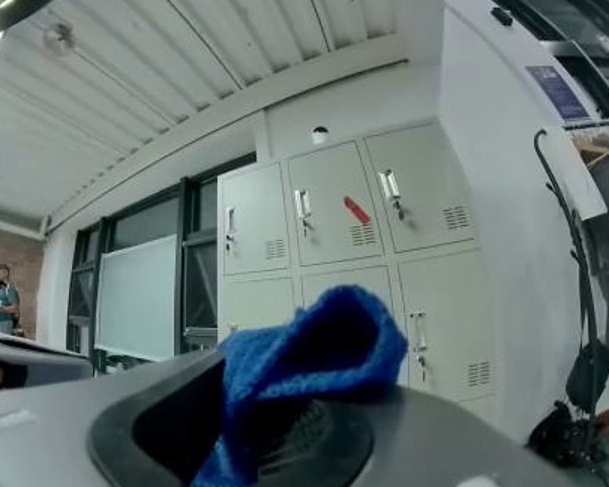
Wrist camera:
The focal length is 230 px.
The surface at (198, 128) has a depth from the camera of 65 inches.
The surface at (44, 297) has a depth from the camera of 79 inches.
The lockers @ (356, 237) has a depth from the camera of 28 inches.
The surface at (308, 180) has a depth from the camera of 32 inches.
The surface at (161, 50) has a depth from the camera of 41 inches.
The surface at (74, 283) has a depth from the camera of 87 inches.
